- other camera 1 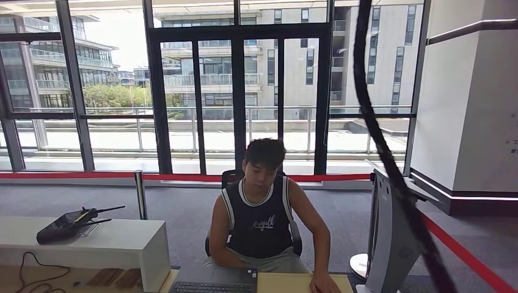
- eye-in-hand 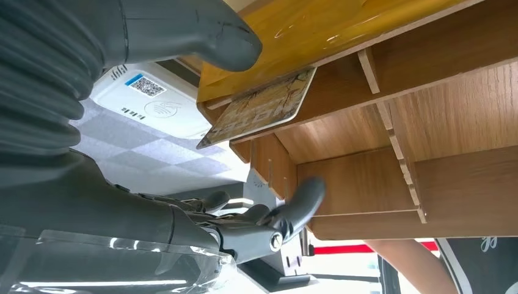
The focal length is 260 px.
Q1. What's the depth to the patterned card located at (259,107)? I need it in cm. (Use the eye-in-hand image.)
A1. 13 centimeters

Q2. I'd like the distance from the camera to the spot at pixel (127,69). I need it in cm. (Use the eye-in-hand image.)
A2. 20 centimeters

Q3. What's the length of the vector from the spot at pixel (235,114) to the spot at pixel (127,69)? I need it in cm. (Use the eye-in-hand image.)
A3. 11 centimeters

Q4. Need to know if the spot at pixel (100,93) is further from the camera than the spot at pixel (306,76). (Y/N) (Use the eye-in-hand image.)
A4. Y

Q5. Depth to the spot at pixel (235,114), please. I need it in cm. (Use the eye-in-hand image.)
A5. 14 centimeters

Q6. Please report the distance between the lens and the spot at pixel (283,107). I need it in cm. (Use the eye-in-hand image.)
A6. 11 centimeters

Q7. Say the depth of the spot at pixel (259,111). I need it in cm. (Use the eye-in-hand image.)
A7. 12 centimeters

